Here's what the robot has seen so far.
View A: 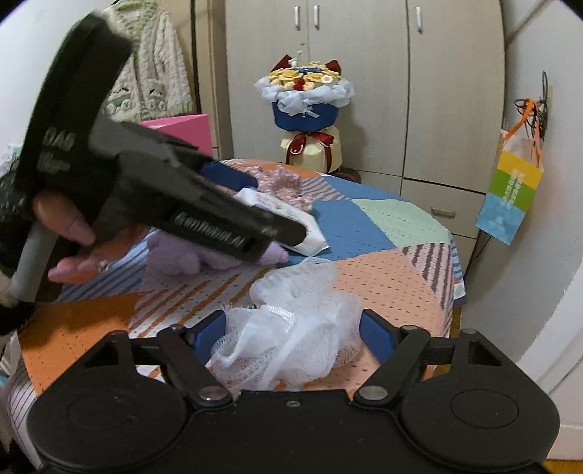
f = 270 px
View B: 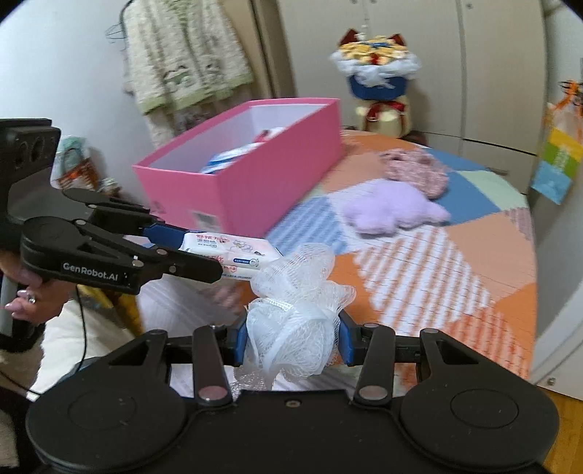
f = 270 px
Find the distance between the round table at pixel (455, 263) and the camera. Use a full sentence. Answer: The round table at pixel (455, 263) has a depth from the camera of 10.0 inches.
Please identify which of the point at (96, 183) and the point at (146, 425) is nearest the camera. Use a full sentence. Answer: Checking the point at (96, 183) against the point at (146, 425), the one with less depth is the point at (146, 425).
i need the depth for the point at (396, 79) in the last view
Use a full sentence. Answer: The point at (396, 79) in the last view lies at roughly 25.4 inches from the camera.
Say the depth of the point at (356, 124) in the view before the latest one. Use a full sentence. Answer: The z-distance from the camera to the point at (356, 124) in the view before the latest one is 34.1 inches.
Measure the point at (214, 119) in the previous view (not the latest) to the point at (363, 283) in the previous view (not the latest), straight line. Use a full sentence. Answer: Measured in 3D, the distance from the point at (214, 119) in the previous view (not the latest) to the point at (363, 283) in the previous view (not the latest) is 49.6 inches.
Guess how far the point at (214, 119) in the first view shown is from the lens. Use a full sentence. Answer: Measured from the camera, the point at (214, 119) in the first view shown is 46.4 inches away.
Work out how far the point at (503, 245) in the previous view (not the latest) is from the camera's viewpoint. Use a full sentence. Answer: The estimated depth of the point at (503, 245) in the previous view (not the latest) from the camera is 25.1 inches.
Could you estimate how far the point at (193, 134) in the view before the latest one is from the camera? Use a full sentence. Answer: The point at (193, 134) in the view before the latest one sits 13.1 inches from the camera.
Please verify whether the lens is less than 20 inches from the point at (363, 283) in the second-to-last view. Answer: Yes
